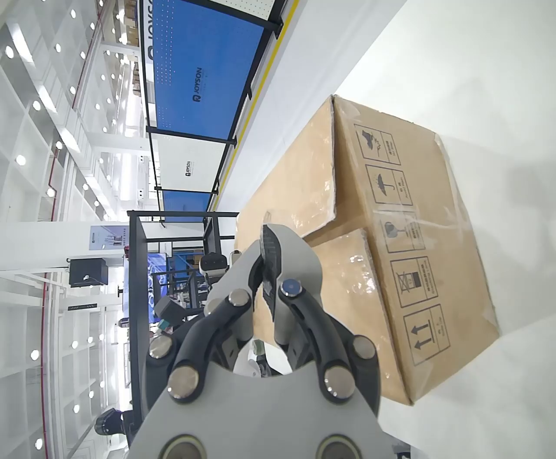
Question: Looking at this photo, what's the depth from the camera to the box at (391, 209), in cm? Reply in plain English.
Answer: About 16.5 cm from the camera.

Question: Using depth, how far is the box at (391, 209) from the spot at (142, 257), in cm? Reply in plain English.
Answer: Just about 99.4 cm.

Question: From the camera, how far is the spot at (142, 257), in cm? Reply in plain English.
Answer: Depth: 90.0 cm.

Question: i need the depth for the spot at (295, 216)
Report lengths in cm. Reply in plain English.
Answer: That's 20.8 cm.

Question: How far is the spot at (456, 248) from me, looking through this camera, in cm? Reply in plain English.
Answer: It's about 19.2 cm away.

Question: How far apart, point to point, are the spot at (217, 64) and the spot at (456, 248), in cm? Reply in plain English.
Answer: Approximately 255.9 cm.

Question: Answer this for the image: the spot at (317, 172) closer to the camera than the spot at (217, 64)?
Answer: yes

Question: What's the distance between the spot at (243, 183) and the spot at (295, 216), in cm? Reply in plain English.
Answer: About 264.7 cm, straight-line.

